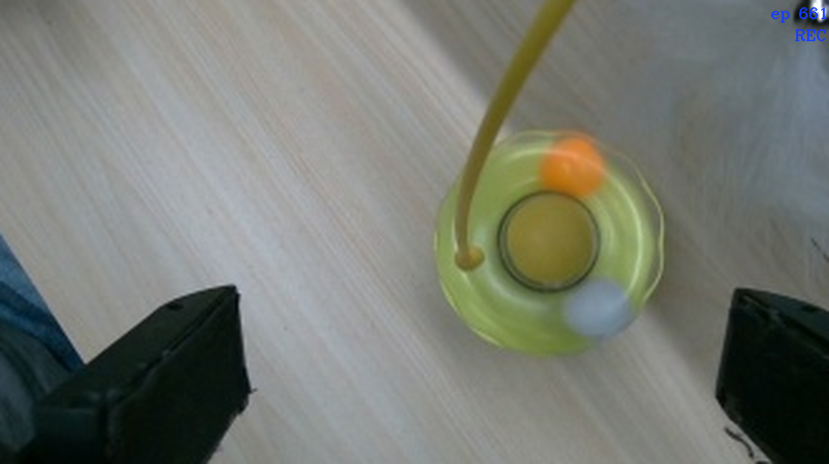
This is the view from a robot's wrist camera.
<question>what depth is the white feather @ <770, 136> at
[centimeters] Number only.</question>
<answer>24.5</answer>
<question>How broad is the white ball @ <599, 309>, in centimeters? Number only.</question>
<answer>2.2</answer>
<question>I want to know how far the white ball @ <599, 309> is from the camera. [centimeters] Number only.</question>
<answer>19.8</answer>
